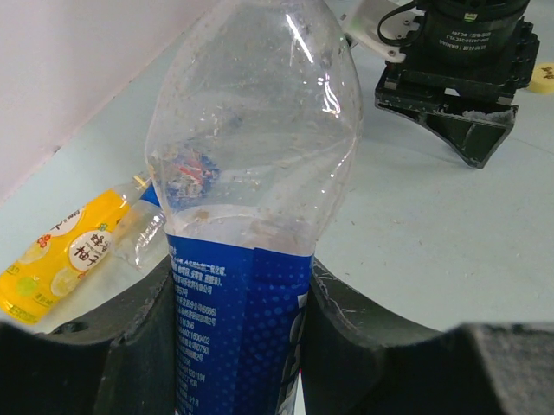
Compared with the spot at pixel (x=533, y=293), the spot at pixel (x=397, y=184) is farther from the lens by 7.9 cm.
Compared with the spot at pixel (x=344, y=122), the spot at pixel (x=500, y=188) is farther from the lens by 24.2 cm.
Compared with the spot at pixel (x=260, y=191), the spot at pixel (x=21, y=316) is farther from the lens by 27.4 cm.
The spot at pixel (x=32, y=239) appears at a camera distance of 50.3 cm.
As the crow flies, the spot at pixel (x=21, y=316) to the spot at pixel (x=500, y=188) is 48.6 cm.
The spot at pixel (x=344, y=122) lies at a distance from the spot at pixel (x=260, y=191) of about 2.8 cm.
